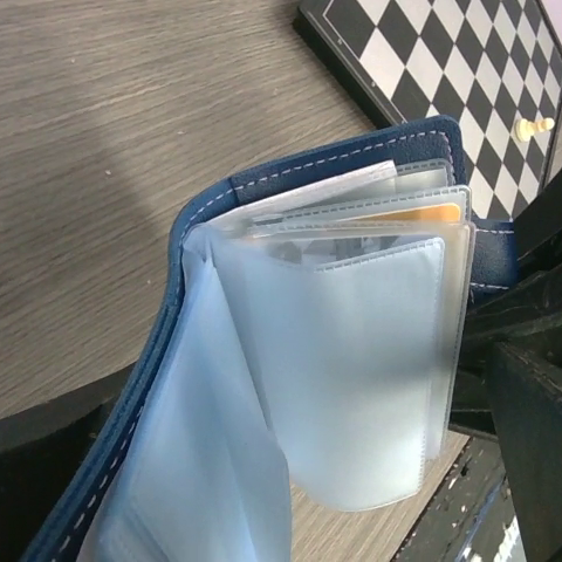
Operator: Against the orange-gold credit card seen at (439, 213), is the chessboard seen at (459, 59) farther from or nearer to the camera? Reply farther or closer.
Robot: farther
Operator: How should the gripper move laterally to back off from the chessboard seen at (459, 59): to the right or to the left?
Robot: left
Operator: When the chessboard seen at (459, 59) is moved to the orange-gold credit card seen at (439, 213), is the motion up or down in the image?
Robot: down
Operator: In the image, does the gripper appear to the left of the orange-gold credit card seen at (439, 213)? Yes or no?
Robot: Yes.
